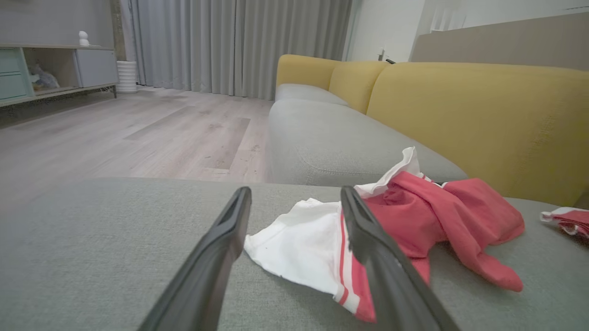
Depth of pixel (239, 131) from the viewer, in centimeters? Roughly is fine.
Pixel (239, 131) has a depth from the camera of 186 cm.
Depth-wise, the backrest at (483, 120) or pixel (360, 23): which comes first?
Checking the backrest at (483, 120) against pixel (360, 23), the one with less depth is the backrest at (483, 120).
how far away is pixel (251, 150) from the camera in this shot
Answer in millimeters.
Pixel (251, 150) has a depth from the camera of 1515 mm.
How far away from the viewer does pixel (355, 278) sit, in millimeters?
The distance between the lens and pixel (355, 278) is 207 mm.
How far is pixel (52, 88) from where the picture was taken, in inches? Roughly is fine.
Pixel (52, 88) appears at a camera distance of 67 in.
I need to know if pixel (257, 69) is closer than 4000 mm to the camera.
Yes.
